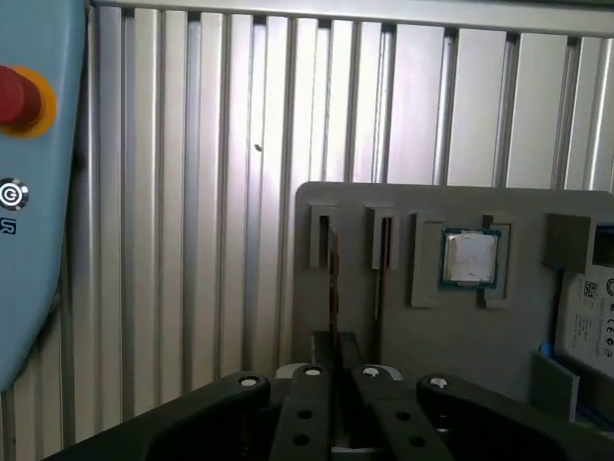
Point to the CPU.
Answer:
(469, 258)

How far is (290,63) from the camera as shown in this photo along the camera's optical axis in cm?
24.4

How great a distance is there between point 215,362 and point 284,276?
7.4 cm

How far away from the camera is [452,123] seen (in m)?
0.251

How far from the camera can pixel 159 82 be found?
9.52 inches

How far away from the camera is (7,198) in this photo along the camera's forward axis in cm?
21.3

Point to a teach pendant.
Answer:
(24, 241)

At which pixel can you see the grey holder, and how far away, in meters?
(403, 321), 0.256 meters

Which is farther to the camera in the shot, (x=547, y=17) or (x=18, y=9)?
(x=547, y=17)

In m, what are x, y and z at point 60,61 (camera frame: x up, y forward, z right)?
(0.090, 0.207, -0.131)

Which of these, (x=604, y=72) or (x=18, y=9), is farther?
(x=604, y=72)

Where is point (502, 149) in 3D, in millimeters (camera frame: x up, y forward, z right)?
(52, 255, 126)

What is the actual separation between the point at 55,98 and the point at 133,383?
181 millimetres

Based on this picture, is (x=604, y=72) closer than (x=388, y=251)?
No

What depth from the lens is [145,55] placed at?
0.239m

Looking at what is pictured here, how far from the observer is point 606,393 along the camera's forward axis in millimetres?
216

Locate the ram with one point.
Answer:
[330, 281]

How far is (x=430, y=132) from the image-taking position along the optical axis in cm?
25.0

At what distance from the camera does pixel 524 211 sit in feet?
0.825

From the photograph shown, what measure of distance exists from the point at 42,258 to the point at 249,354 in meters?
0.135

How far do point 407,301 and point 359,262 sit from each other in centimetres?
4.1
